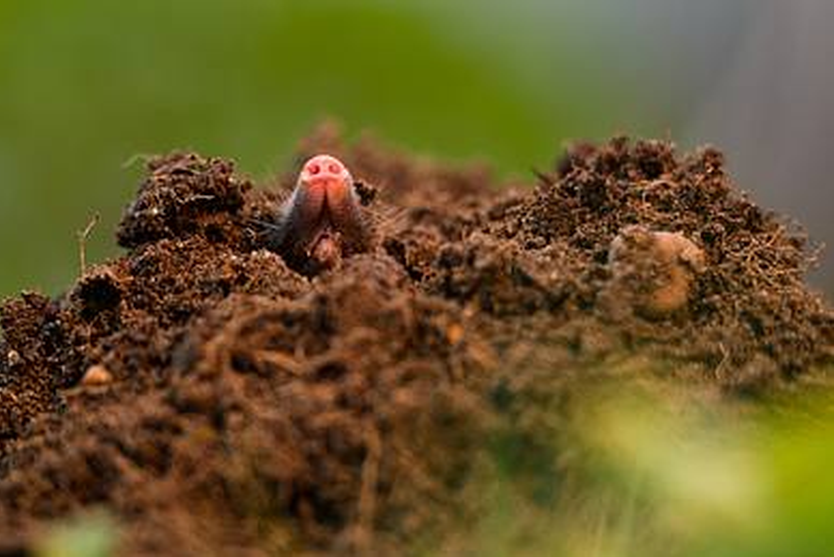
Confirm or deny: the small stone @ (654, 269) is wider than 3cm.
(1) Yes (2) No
(2)
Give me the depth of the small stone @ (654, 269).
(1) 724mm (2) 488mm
(2)
